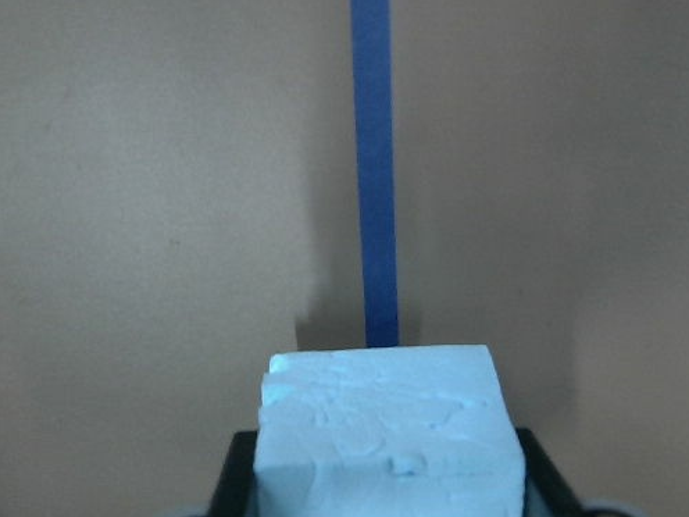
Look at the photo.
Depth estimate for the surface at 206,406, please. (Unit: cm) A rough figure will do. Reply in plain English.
21 cm or so.
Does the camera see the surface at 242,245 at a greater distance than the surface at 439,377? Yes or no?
Yes
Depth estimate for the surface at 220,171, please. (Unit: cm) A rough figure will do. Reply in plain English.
About 18 cm from the camera.
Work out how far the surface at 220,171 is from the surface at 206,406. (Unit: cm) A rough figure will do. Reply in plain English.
Roughly 8 cm.
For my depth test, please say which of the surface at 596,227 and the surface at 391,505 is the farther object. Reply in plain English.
The surface at 596,227.
